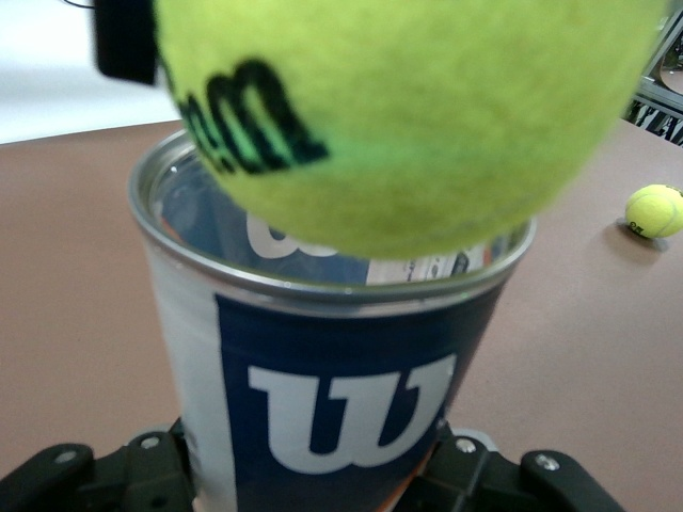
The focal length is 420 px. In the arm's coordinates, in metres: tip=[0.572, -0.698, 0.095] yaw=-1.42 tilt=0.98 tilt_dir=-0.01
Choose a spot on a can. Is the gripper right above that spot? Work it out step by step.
Can: pixel (321, 362)
Where the gripper would land: (289, 502)
Error right in the picture ≈ -0.015 m, after correcting for the viewing angle (in raw pixels, the point is right of the landing spot)
Error up in the picture ≈ -0.043 m, after correcting for the viewing angle (in raw pixels, the point is above the landing spot)
Picture right, in the arm's axes = (cos(yaw), sin(yaw)) = (cos(-1.42), sin(-1.42)) = (0.150, -0.989)
Picture up, in the arm's axes = (-sin(yaw), cos(yaw)) = (0.989, 0.150)
Move = error right * picture right + error up * picture up = -0.015 * (0.150, -0.989) + (-0.043) * (0.989, 0.150) = (-0.045, 0.008) m
Target = tip + move = (0.572, -0.698) + (-0.045, 0.008) = (0.527, -0.690) m
Distance to move = sqrt((-0.045)^2 + 0.008^2) = 0.046 m
Lined up (within 0.02 m)? 0.046 >= 0.02, so no
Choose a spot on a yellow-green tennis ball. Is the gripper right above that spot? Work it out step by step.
Yellow-green tennis ball: pixel (382, 128)
Where the gripper would land: (289, 502)
Error right in the picture ≈ -0.013 m, after correcting for the viewing angle (in raw pixels, the point is right of the landing spot)
Error up in the picture ≈ -0.031 m, after correcting for the viewing angle (in raw pixels, the point is above the landing spot)
Picture right, in the arm's axes = (cos(yaw), sin(yaw)) = (cos(-1.42), sin(-1.42)) = (0.150, -0.989)
Picture up, in the arm's axes = (-sin(yaw), cos(yaw)) = (0.989, 0.150)
Move = error right * picture right + error up * picture up = -0.013 * (0.150, -0.989) + (-0.031) * (0.989, 0.150) = (-0.033, 0.008) m
Target = tip + move = (0.572, -0.698) + (-0.033, 0.008) = (0.539, -0.690) m
Distance to move = sqrt((-0.033)^2 + 0.008^2) = 0.034 m
Lined up (within 0.02 m)? 0.034 >= 0.02, so no
